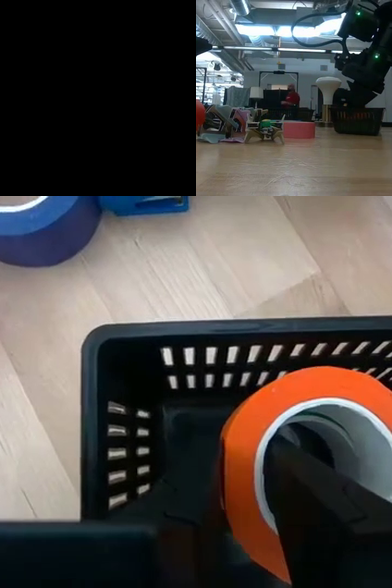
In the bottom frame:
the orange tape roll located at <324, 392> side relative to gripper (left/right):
right
